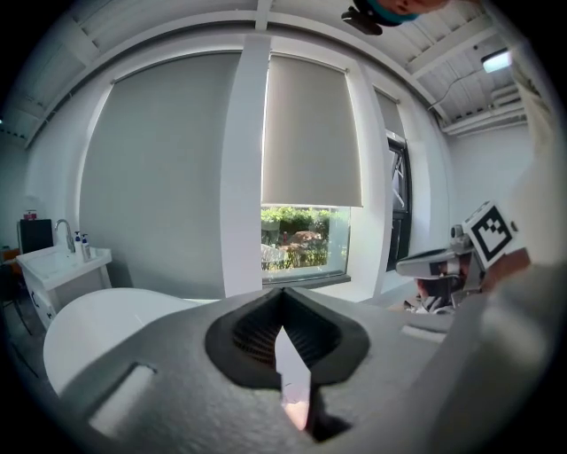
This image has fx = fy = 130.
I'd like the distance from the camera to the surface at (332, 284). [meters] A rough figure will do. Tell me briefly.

Looks like 1.07 m.

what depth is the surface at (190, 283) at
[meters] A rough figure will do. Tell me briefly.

Maybe 0.75 m.

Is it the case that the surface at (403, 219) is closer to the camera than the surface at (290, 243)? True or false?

False.

